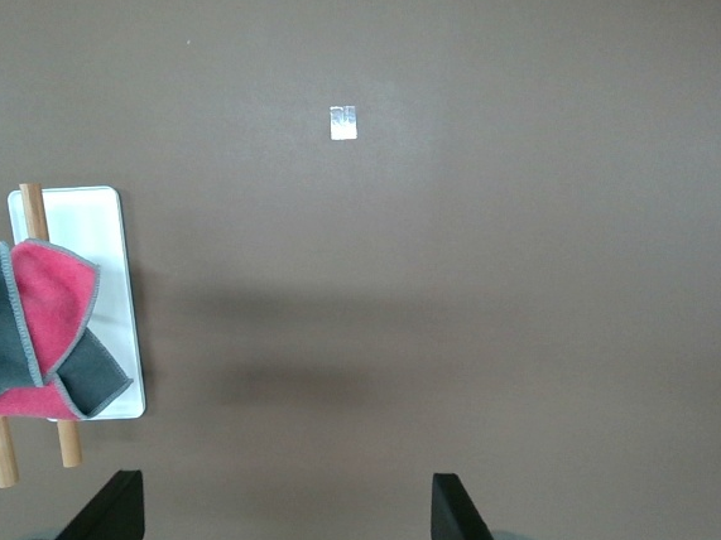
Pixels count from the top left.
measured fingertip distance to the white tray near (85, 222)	41.2 centimeters
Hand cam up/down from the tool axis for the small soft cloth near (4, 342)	Up
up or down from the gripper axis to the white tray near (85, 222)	Up
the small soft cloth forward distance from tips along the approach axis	19.0 centimeters
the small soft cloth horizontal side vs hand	Left
